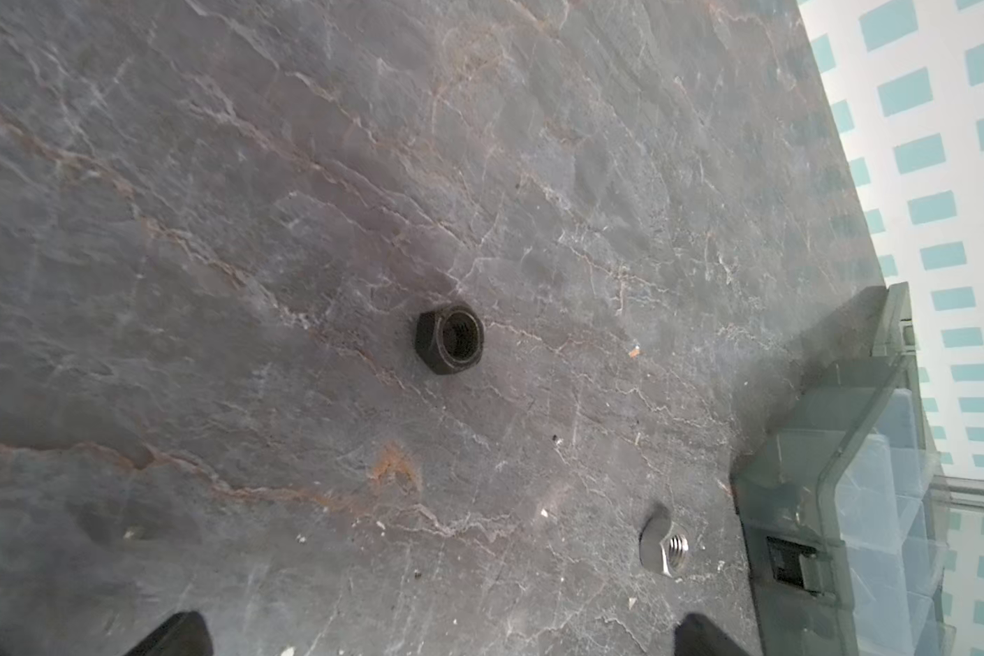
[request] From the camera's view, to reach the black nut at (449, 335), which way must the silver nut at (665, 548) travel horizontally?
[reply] left
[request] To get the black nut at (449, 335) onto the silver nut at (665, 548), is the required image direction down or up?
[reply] down
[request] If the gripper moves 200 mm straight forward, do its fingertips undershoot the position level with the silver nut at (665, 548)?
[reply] No
